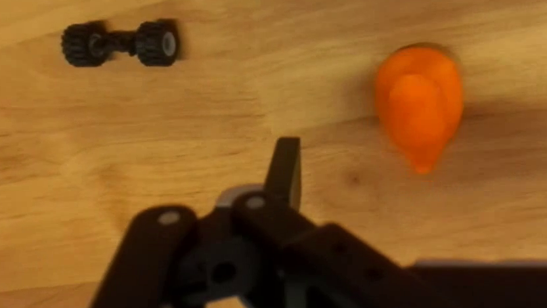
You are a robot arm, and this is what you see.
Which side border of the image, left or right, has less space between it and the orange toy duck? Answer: Right.
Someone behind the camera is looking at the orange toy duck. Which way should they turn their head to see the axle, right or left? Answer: Left.
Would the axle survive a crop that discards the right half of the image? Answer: Yes.
